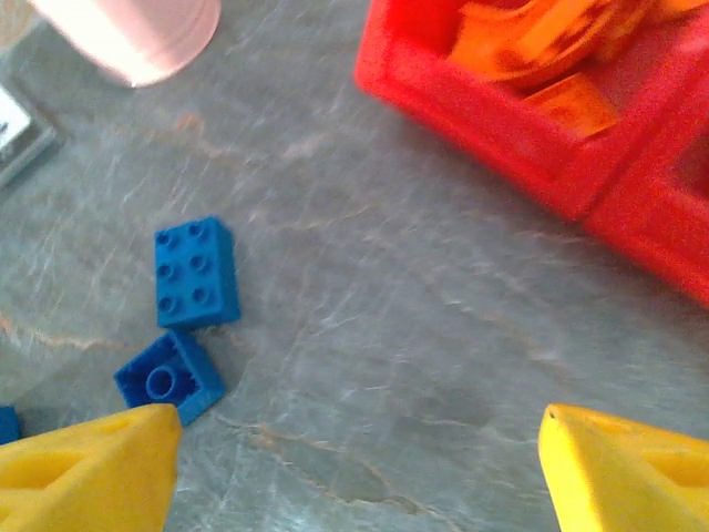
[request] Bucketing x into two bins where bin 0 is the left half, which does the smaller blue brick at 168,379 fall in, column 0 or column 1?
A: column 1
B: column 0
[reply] B
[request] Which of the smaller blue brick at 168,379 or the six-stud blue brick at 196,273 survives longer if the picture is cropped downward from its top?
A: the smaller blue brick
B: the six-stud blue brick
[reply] A
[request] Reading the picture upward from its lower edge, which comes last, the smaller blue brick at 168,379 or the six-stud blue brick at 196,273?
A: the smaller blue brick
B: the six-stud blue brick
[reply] B
